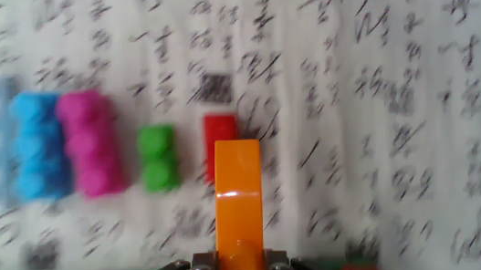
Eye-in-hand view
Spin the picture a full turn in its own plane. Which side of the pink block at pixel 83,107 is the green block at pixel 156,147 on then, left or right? right
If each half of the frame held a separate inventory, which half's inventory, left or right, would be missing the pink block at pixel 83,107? right
